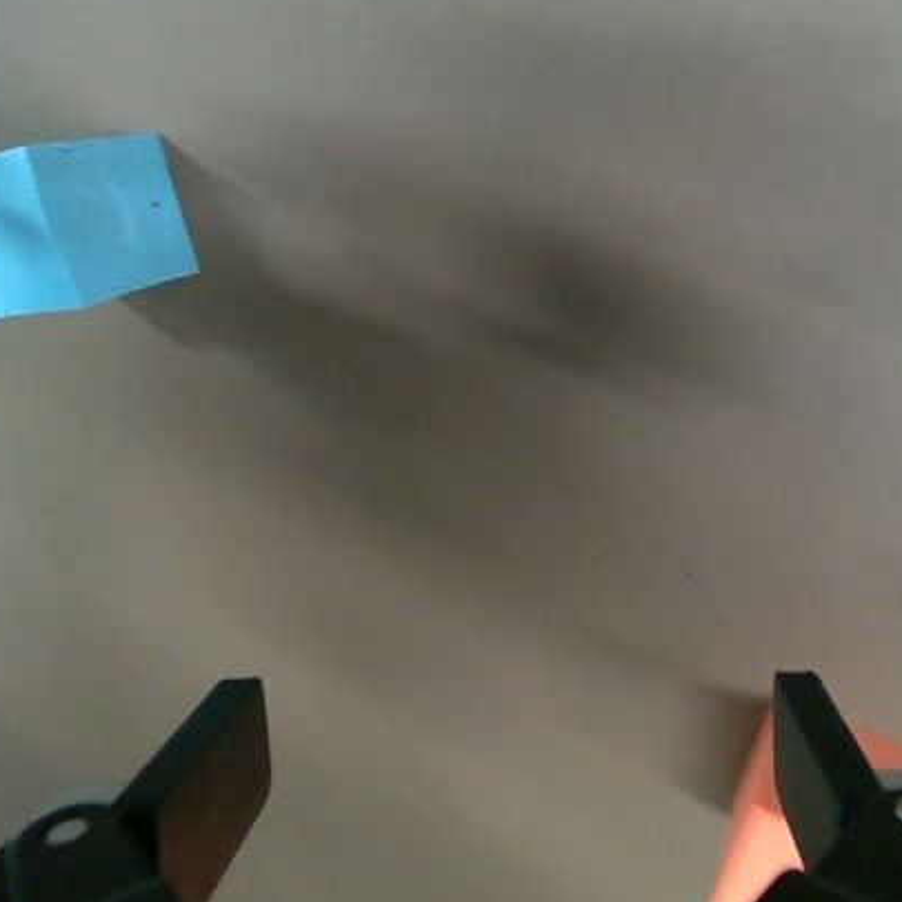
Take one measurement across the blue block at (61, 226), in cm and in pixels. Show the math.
Physical size ≈ 5.9 cm
Edges: (43, 145), (79, 308)
Size in pixels = √((79 − 43)² + (308 − 145)²) = 167 px
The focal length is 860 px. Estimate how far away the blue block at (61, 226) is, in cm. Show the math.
Depth = focal length × physical size ÷ size in pixels = 860 × 5.9 ÷ 167 = 30.4 cm
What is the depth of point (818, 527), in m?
0.314
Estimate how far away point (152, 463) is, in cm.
42.1
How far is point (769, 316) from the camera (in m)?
0.294
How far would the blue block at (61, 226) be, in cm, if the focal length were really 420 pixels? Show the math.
Depth = focal length × physical size ÷ size in pixels = 420 × 5.9 ÷ 167 = 14.8 cm
